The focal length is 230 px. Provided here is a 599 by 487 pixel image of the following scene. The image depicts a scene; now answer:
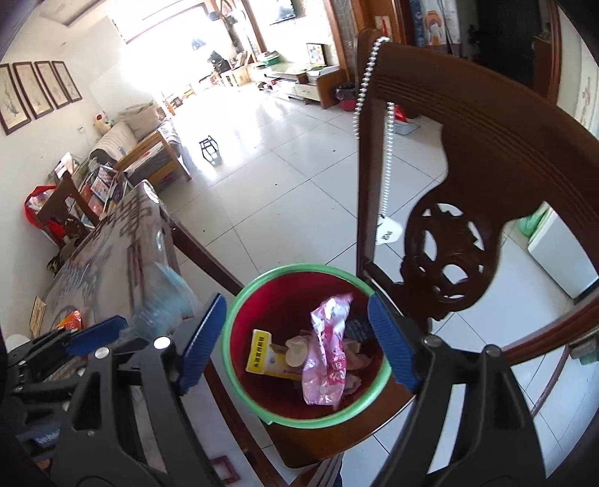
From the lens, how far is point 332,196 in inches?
53.73

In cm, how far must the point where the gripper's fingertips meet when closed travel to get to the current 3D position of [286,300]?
26.2

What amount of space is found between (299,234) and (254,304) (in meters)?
0.918

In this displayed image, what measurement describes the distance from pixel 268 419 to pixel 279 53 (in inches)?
149.06

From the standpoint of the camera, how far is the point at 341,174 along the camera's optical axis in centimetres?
146.2

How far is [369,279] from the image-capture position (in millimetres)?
528

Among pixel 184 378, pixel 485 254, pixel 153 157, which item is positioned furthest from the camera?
pixel 153 157

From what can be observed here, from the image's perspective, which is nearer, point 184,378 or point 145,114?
point 184,378

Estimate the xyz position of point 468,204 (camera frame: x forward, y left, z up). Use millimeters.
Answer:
(206, -191, 34)

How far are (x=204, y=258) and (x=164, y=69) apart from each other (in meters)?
4.901

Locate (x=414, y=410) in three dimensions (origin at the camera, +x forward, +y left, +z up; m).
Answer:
(0.043, -0.032, -0.048)

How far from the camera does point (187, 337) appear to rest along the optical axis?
0.077 metres

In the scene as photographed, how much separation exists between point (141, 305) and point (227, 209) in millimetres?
1329

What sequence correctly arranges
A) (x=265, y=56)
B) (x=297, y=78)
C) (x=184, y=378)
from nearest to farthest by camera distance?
(x=184, y=378), (x=297, y=78), (x=265, y=56)

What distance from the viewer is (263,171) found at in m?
1.728

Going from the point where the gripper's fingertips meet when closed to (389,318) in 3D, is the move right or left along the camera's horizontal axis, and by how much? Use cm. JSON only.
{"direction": "right", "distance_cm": 3.9}

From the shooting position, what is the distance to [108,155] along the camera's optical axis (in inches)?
57.87

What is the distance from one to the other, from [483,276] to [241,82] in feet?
15.726

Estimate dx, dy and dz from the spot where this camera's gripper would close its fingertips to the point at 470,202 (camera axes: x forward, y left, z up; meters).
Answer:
(0.072, -0.190, 0.073)

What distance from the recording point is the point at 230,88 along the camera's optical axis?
3963 millimetres

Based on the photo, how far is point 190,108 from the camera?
398.3cm

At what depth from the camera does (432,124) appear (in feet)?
5.196

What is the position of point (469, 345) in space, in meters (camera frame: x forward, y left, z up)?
(0.676, -0.711, -0.457)

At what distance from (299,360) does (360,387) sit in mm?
110

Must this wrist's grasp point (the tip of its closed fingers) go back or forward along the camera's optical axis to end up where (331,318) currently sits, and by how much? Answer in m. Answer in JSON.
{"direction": "forward", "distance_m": 0.189}

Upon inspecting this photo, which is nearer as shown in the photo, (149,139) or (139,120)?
(149,139)

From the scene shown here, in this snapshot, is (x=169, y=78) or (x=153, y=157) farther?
(x=169, y=78)
